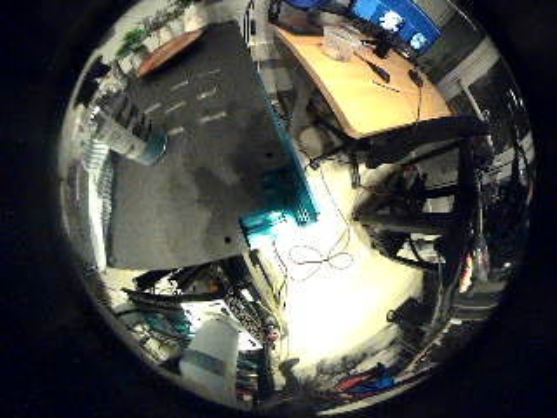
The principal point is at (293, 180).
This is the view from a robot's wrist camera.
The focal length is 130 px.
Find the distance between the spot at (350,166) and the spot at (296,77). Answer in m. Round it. 0.87
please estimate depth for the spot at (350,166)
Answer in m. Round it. 1.12
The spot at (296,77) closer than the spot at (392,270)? yes
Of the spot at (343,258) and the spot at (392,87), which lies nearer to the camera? spot at (392,87)
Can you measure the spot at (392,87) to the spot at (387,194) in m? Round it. 0.76
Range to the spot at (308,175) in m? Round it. 1.05
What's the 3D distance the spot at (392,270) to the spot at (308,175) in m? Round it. 1.33
